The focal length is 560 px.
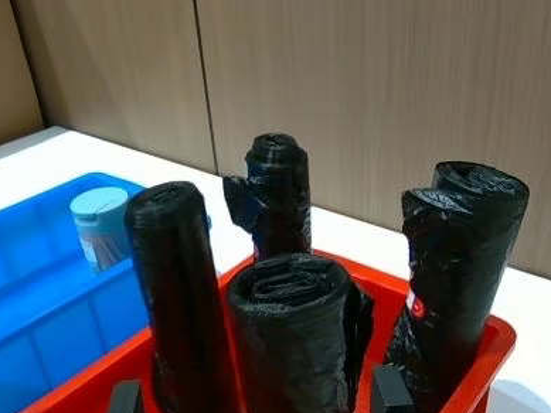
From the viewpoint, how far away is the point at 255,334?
7.76 inches

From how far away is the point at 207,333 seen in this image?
0.962 feet

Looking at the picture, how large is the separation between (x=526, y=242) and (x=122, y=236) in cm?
33.3

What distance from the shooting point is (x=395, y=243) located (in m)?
0.531

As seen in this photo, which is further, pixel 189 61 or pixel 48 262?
pixel 189 61

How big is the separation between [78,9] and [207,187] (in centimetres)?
31.4

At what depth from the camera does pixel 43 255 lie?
515 millimetres

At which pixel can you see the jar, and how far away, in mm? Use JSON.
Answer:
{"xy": [98, 225], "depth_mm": 445}

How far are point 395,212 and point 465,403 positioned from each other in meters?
0.285

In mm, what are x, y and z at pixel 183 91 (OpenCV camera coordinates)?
(-111, -138, 666)

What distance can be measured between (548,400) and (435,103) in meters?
0.238

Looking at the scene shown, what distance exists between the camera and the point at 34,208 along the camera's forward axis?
50.0 cm

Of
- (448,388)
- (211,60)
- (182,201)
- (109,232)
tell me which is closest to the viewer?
(182,201)

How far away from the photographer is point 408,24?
0.454 metres

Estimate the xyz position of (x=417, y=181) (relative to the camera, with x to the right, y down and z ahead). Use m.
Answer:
(0.127, -0.022, 0.509)

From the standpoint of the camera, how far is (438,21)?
43.8 centimetres

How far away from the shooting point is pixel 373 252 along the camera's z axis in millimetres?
521

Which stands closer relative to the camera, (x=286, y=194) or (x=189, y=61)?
(x=286, y=194)
